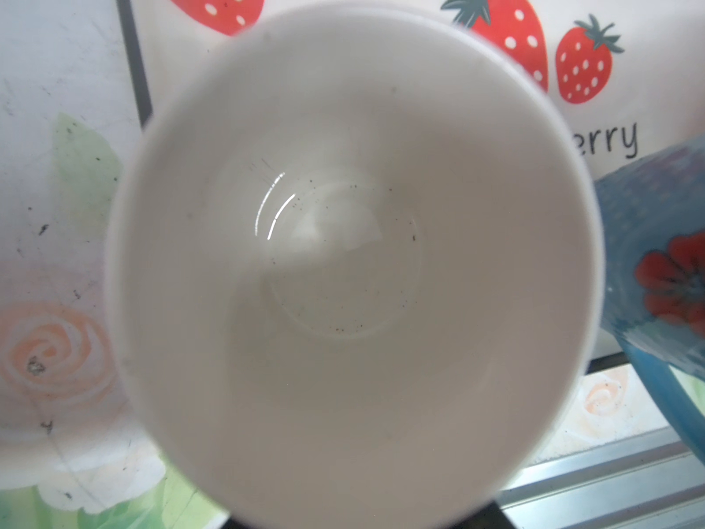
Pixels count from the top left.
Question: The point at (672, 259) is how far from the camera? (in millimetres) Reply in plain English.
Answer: 76 mm, roughly.

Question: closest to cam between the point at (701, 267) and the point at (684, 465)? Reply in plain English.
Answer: The point at (701, 267) is nearer the lens.

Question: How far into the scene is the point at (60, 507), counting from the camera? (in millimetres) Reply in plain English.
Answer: Somewhere near 140 mm.

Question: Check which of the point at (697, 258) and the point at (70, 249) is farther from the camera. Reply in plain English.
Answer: That's the point at (70, 249).

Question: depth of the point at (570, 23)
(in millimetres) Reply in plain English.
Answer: It's roughly 141 mm from the lens.

